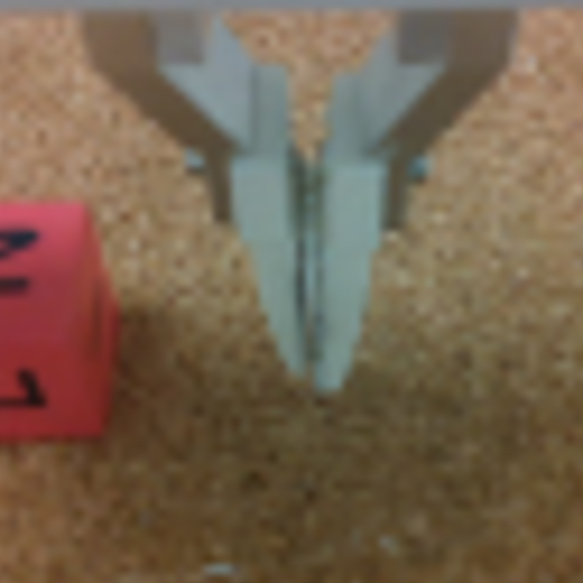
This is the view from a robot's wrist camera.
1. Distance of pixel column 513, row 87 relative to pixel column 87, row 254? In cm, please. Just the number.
13.5
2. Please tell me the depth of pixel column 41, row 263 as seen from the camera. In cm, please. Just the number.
18.0
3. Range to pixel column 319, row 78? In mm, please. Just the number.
269
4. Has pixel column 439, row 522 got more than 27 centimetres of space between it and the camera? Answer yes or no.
No.
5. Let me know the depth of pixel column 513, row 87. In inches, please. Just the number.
10.4
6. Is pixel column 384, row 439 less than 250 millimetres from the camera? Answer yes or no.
Yes.
